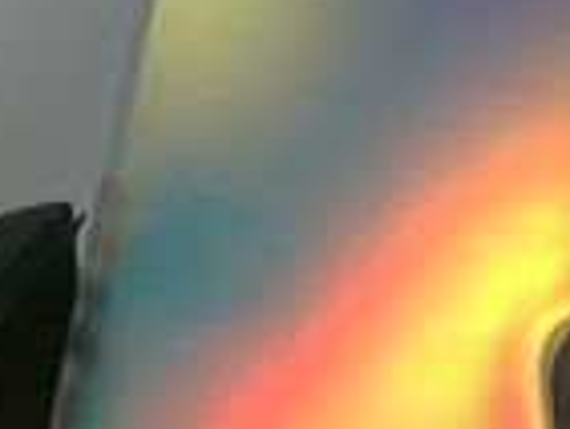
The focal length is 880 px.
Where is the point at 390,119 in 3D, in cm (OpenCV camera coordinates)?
(1.2, -1.1, 9.8)

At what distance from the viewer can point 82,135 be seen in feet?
0.617

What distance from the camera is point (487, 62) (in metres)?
0.100

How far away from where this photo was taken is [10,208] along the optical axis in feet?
0.591

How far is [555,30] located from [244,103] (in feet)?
0.123

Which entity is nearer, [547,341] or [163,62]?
[547,341]

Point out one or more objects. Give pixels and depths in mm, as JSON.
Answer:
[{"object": "iridescent phone case", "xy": [386, 123], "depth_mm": 97}]

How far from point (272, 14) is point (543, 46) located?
33 millimetres

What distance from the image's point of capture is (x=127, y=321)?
0.293 feet

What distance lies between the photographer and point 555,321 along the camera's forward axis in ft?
0.281

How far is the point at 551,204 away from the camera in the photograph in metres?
0.091

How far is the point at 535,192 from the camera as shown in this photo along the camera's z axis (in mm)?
92

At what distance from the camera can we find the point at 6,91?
19.4 centimetres

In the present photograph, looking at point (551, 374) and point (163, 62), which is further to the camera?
point (163, 62)

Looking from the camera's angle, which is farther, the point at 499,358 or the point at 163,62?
the point at 163,62

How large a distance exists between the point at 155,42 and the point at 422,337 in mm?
50

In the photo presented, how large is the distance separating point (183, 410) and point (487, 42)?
5.4cm

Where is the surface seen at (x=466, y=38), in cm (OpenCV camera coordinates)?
(2.2, -2.1, 10.3)
